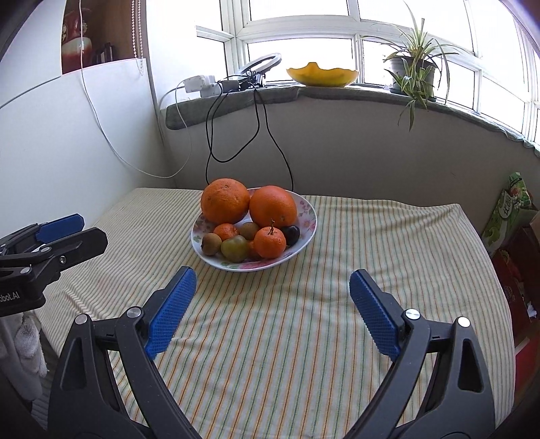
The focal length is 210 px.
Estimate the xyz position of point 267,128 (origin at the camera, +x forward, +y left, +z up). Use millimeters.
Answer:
(493, 10, 217)

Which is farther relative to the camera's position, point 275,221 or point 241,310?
point 275,221

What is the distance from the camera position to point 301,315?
20.0 centimetres

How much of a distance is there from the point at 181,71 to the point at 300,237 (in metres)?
0.760

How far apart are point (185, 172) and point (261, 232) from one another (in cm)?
52.5

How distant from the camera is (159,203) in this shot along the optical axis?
424 mm

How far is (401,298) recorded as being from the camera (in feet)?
0.635

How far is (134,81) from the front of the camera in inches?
16.93

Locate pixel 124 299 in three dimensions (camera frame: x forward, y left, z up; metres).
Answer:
(0.220, 0.206, -0.119)

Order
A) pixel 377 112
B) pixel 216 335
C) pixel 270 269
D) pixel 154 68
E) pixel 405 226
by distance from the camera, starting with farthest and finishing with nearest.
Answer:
pixel 154 68, pixel 377 112, pixel 405 226, pixel 270 269, pixel 216 335

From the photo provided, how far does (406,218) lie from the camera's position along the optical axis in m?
0.293

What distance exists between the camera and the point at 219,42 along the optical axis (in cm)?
86.5

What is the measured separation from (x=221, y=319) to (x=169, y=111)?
2.007 ft

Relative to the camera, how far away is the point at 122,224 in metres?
0.372

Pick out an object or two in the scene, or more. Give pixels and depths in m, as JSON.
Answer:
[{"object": "floral-rimmed plate", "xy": [309, 216], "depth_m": 0.292}]

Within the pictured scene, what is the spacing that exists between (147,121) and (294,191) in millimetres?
520

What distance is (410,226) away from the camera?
0.930 ft

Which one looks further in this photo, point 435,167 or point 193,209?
point 435,167
